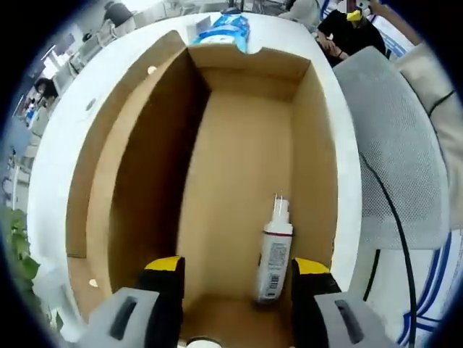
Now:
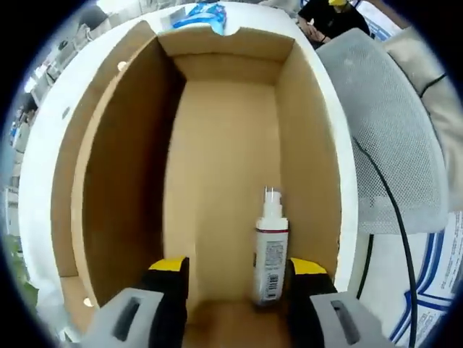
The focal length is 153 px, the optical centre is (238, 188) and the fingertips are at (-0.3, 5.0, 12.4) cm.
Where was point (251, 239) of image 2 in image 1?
[258, 240]
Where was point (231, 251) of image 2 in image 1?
[239, 250]
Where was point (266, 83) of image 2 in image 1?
[283, 100]
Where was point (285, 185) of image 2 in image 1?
[293, 194]
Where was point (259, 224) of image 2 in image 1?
[266, 227]
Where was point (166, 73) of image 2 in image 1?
[193, 83]
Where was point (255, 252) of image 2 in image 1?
[260, 252]
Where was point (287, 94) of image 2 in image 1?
[301, 112]
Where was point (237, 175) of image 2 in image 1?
[251, 182]
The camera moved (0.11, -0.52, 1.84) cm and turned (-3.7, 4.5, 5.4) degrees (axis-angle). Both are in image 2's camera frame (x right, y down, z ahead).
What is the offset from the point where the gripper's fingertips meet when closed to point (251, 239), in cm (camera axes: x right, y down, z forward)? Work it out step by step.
Match in image 1: (258, 240)
Lens distortion: too large to triangulate
Depth ≈ 15.1 cm
Right of the camera ≈ 1.3 cm
Down from the camera ≈ 5.2 cm
Offset = (right, down, depth) − fingertips = (1.3, 5.2, 15.1) − (-0.3, 5.0, 12.4) = (1.6, 0.2, 2.7) cm
Between the fingers? no
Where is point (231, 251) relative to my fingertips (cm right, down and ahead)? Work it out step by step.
Match in image 1: (239, 250)
Lens distortion: too large to triangulate
Depth ≈ 14.7 cm
Right of the camera ≈ -0.7 cm
Down from the camera ≈ 6.5 cm
Offset = (right, down, depth) − fingertips = (-0.7, 6.5, 14.7) − (-0.3, 5.0, 12.4) = (-0.4, 1.5, 2.3) cm
Between the fingers? no
